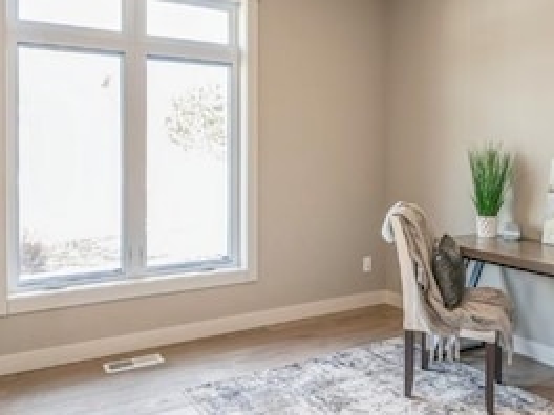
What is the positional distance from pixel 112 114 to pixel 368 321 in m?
2.33

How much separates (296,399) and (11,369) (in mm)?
1625

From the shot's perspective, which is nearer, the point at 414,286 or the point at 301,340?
the point at 414,286

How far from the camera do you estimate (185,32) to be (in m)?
3.60

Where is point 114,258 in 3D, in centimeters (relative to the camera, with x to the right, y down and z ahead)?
(-102, 31, 354)

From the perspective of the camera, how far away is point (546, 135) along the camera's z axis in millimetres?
3166

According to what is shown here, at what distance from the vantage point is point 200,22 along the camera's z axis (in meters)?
3.66

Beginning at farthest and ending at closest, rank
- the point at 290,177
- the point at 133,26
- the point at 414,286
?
the point at 290,177
the point at 133,26
the point at 414,286

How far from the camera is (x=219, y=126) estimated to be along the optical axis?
3.83 meters

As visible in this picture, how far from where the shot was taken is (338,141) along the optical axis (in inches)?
167

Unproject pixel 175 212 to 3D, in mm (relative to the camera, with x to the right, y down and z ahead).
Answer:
(-681, 16, 3735)

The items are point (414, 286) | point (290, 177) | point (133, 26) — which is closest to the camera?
point (414, 286)

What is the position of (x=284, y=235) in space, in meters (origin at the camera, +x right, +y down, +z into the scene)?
(0.07, 0.19, 4.07)

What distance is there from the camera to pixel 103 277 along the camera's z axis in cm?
350

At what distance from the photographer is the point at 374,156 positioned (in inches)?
174

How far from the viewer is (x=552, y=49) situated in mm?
3094

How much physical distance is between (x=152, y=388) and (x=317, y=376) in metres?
0.90

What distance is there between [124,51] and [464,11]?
2.32m

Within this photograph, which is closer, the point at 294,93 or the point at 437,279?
the point at 437,279

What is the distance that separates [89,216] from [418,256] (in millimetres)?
2010

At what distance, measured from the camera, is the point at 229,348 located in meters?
3.54

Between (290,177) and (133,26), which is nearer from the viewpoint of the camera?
(133,26)

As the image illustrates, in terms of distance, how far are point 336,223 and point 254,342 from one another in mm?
1179
